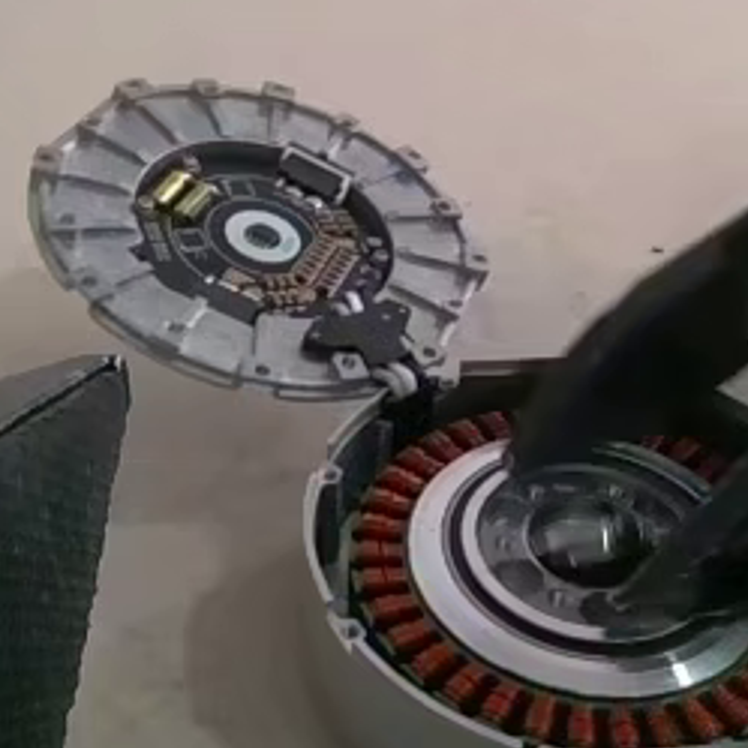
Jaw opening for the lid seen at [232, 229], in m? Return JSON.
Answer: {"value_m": 0.085}
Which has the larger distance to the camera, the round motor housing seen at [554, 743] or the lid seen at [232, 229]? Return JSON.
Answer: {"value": "lid"}
